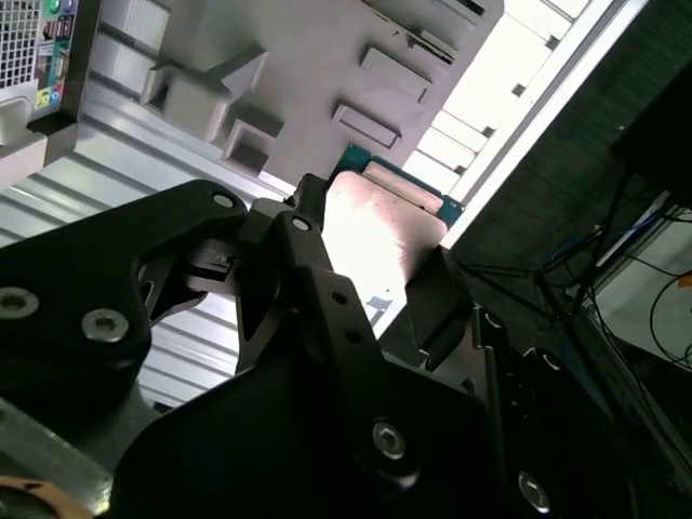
### What's the additional depth of the point at [640, 252] compared with the point at [63, 79]? Measure in m. Number only.
0.893

### The point at [389, 242] and the point at [109, 49]: which one is nearer to the camera?
point at [389, 242]

### Could you figure out which of the point at [544, 478] and the point at [216, 32] is farther away?
point at [216, 32]

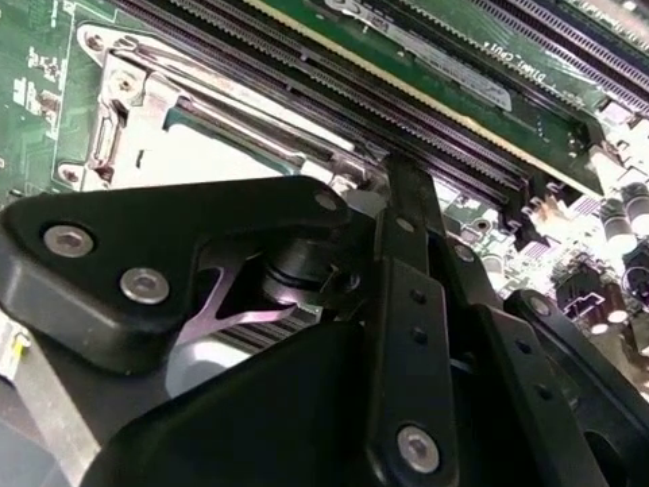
### The point at [458, 0] and the point at [626, 240]: which one is nearer to the camera?
point at [458, 0]

### Could you figure out which of the point at [337, 122] and the point at [100, 324] is farther away?
point at [337, 122]

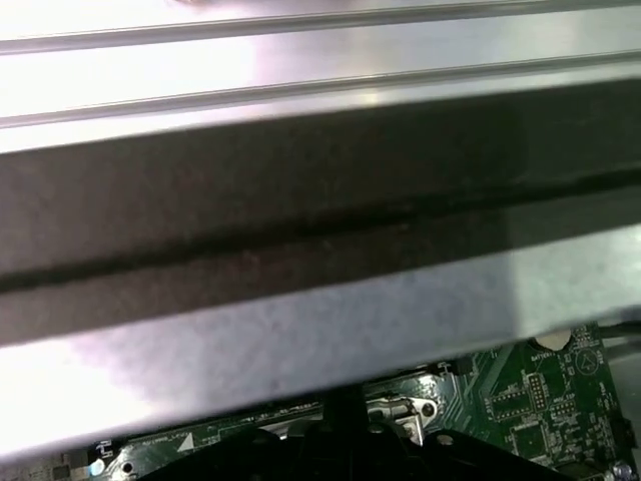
### The point at [228, 102] and the point at [533, 37]: which one is nearer to the camera?
point at [228, 102]

### Could you figure out which of the point at [229, 91] and the point at [106, 453] is farther away?
point at [229, 91]

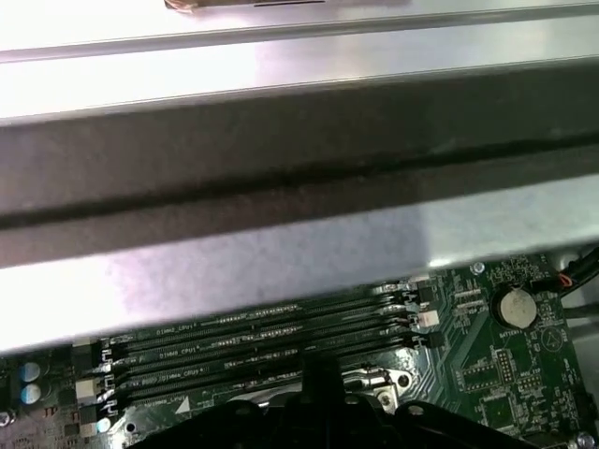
### The point at [119, 435] and the point at [360, 429]: which one is nearer to the camera?
point at [360, 429]

### Could you figure out which of the point at [107, 388] and the point at [302, 44] is farther away?
point at [302, 44]

